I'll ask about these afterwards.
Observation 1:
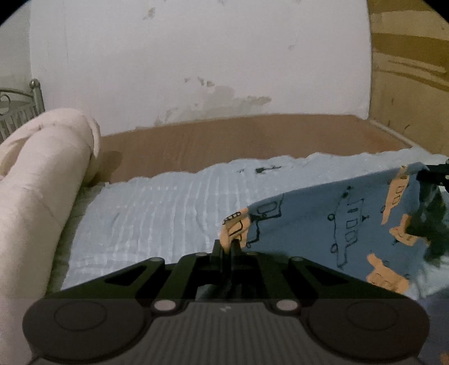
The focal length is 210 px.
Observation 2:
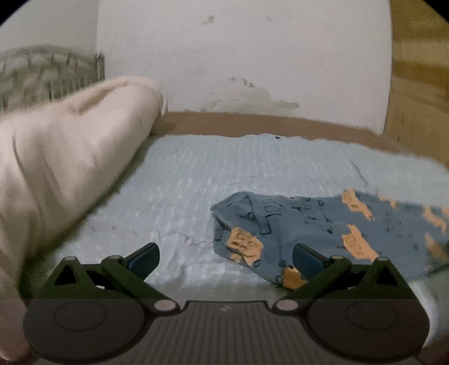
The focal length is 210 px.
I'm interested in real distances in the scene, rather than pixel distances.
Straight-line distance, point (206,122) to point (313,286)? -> 1107 millimetres.
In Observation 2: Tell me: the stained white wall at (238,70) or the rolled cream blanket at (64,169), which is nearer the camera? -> The rolled cream blanket.
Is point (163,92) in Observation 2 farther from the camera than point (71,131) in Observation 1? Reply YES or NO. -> YES.
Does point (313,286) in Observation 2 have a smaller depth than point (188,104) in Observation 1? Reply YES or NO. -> YES.
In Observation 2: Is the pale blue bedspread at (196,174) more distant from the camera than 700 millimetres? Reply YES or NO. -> NO.
